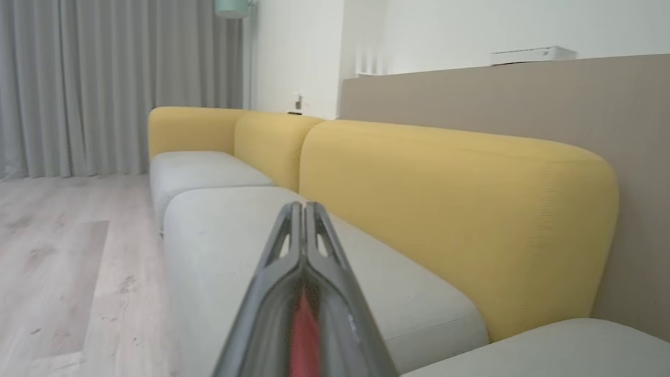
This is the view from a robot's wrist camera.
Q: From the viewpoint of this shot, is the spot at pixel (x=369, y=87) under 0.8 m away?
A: no
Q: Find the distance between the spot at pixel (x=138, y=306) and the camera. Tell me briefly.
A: Estimated at 1.15 m.
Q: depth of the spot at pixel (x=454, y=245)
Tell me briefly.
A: 0.87 m.
